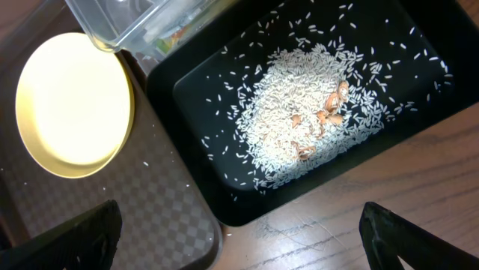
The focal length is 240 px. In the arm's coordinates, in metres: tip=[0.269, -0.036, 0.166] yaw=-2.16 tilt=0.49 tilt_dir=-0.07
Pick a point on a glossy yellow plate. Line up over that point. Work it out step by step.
Glossy yellow plate: pixel (73, 106)
Spot straight below the gripper: (278, 165)
Error right in the picture: about -0.276 m
Error up in the picture: about 0.069 m
Picture right, in the arm's axes = (cos(yaw), sin(yaw)) = (cos(-2.16), sin(-2.16)) = (-0.556, -0.831)
Picture up, in the arm's axes = (-sin(yaw), cos(yaw)) = (0.831, -0.556)
Move = error right * picture right + error up * picture up = -0.276 * (-0.556, -0.831) + 0.069 * (0.831, -0.556) = (0.211, 0.191) m
Target = tip + move = (0.269, -0.036) + (0.211, 0.191) = (0.480, 0.155) m
Distance to move = sqrt(0.211^2 + 0.191^2) = 0.285 m
Lined up already (within 0.02 m)? 0.285 >= 0.02, so no
